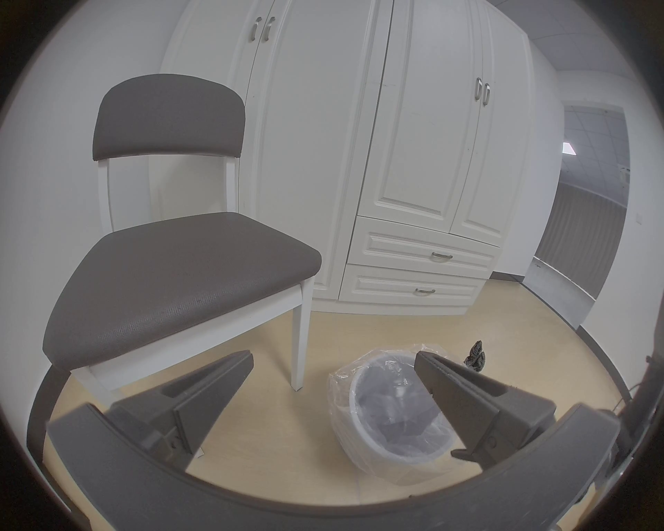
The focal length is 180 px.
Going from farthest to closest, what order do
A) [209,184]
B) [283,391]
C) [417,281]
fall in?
[417,281]
[209,184]
[283,391]

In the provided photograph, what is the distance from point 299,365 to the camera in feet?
1.303

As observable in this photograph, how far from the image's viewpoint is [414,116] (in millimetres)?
439

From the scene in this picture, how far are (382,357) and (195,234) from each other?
43.8 cm

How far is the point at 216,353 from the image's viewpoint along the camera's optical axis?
1.665 feet

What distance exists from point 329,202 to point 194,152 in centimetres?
41.3

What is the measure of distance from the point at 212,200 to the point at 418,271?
2.731 feet

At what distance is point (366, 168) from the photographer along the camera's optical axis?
20.48 inches

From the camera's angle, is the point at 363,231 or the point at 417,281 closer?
the point at 363,231

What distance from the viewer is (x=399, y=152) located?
1.637 ft

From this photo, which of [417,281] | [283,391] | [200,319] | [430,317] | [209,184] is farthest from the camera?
[430,317]

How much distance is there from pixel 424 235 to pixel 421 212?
91 millimetres

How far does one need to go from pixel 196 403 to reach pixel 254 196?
59.7cm

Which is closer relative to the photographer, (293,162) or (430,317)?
(293,162)

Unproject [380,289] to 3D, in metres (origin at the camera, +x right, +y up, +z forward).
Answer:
(0.211, -0.101, 0.751)

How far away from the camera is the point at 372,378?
32.0 cm

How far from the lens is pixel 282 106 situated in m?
0.411

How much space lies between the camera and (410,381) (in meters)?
0.308

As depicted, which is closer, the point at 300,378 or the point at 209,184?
the point at 300,378

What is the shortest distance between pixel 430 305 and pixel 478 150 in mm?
722

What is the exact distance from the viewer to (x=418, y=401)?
295mm

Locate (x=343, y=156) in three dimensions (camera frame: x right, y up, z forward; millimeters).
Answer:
(35, 337, 499)

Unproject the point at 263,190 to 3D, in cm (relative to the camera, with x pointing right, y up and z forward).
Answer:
(-22.0, 24.3, 52.9)
